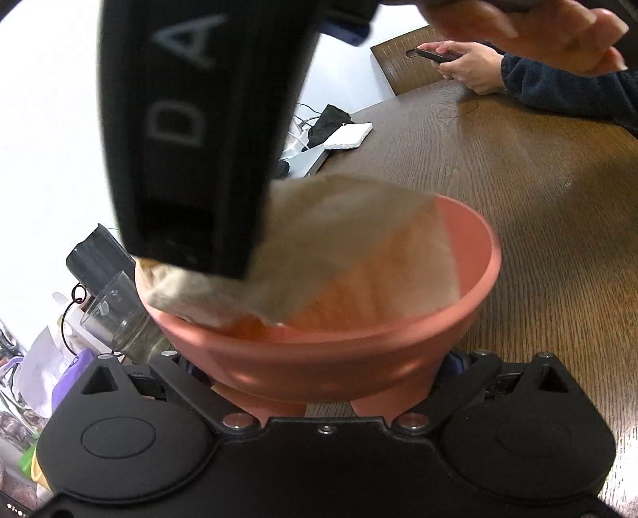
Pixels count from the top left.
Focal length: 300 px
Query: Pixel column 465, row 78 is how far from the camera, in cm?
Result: That's 38.9 cm.
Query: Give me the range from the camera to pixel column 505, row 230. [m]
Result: Maybe 0.182 m.
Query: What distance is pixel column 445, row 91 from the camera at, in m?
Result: The camera is 0.521 m from pixel column 445, row 91.
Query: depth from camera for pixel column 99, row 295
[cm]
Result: Roughly 32.4 cm.
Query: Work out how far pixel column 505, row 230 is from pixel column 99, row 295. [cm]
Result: About 47.0 cm apart.
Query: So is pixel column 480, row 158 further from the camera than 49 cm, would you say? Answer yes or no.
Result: No.
